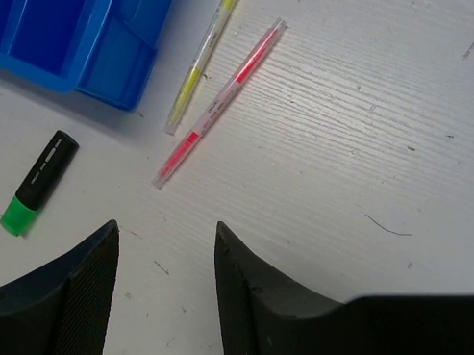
Is the blue tray farther from the camera than the pink pen at column 265, row 44, or is it the other way around? -> The blue tray.
How wide is the green highlighter from the gripper's point of view? -> 27 mm.
Which sits closer to the camera, the green highlighter or the yellow pen at column 208, row 44, in this frame? -> The yellow pen.
Estimate the distance that separates the blue tray at column 71, row 20 and the pink pen at column 265, row 44. -> 170 mm.
If you stretched a string from the green highlighter at column 37, row 187 straight to the yellow pen at column 208, row 44, how long would it be? -> 189 mm.
